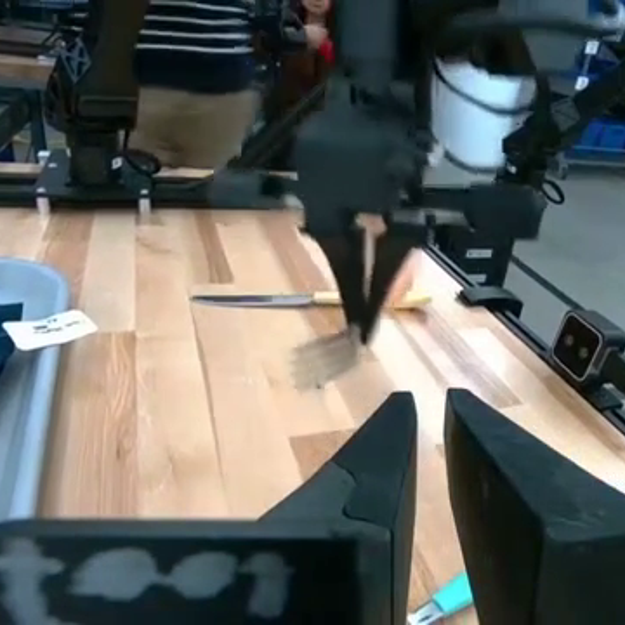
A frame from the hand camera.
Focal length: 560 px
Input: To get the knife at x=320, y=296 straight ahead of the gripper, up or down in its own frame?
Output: down
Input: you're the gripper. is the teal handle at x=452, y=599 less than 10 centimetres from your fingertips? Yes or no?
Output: No.
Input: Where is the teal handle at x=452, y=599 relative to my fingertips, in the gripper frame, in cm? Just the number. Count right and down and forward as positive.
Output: 2.2, 16.0, 10.7
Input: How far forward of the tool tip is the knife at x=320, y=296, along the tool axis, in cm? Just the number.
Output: 40.0
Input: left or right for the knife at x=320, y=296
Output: left
